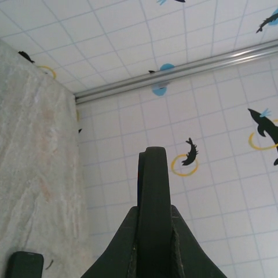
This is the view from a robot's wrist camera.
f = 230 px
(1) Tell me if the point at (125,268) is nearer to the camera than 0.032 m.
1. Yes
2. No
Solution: 2
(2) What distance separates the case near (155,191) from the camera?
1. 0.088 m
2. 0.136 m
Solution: 1
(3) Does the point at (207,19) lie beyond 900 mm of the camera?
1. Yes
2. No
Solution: 2
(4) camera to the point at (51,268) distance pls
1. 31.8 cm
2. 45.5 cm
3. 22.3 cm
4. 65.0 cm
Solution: 2
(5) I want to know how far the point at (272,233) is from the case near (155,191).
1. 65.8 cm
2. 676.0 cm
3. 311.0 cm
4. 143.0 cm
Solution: 1
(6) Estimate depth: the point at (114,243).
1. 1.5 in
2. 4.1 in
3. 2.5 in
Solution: 3
